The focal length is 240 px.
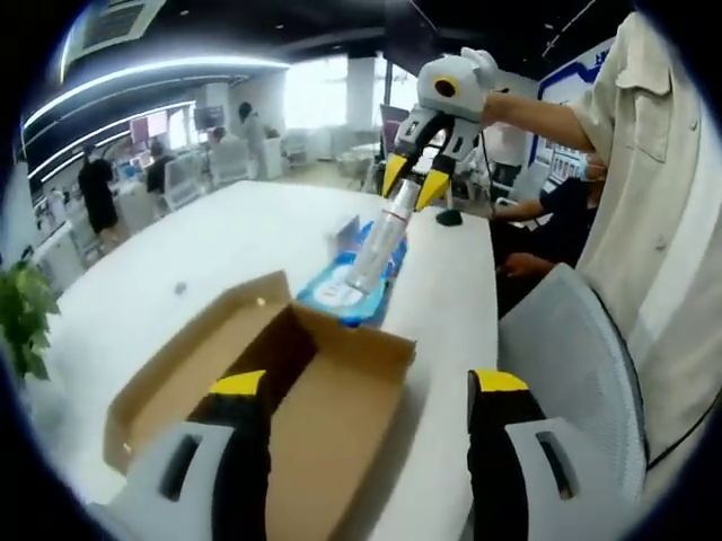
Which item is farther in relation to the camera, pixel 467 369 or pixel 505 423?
pixel 467 369

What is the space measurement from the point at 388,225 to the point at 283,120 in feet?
18.653

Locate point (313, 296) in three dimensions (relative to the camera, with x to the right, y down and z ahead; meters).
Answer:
(-0.087, 0.044, 0.355)

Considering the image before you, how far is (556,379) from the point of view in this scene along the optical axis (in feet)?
0.698

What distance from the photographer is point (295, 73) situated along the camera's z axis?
3.838 metres

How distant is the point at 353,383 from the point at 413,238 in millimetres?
418

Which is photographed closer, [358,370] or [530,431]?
[530,431]

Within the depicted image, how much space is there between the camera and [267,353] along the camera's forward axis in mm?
238

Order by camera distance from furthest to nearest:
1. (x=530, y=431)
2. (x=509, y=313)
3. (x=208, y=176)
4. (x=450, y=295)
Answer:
(x=208, y=176) → (x=450, y=295) → (x=509, y=313) → (x=530, y=431)

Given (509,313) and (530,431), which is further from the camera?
(509,313)

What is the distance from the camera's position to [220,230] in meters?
0.608

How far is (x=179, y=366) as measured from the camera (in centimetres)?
23.9

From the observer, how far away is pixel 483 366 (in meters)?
0.298

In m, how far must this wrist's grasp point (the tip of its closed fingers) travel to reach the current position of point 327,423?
0.171

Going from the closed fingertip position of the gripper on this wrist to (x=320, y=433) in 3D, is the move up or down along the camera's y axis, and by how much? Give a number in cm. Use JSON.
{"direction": "down", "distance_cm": 13.5}

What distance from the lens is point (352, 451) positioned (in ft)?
0.664

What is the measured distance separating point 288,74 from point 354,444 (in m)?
6.149

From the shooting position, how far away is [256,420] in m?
0.069

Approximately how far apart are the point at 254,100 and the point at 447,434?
6.429m

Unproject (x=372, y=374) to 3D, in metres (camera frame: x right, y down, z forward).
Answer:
(0.004, 0.137, 0.285)

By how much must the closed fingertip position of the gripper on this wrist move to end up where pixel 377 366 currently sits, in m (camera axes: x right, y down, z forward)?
(0.012, 0.072, 0.155)

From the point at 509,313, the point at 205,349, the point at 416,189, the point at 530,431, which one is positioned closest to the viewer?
the point at 530,431

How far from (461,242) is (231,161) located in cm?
294.6

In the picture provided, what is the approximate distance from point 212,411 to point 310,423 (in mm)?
205

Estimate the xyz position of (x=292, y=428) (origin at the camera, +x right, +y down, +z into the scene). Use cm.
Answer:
(-8.8, 18.4, 21.8)

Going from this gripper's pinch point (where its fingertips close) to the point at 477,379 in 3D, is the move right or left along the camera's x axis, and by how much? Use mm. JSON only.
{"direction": "right", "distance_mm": 53}

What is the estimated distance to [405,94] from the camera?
12.165 ft
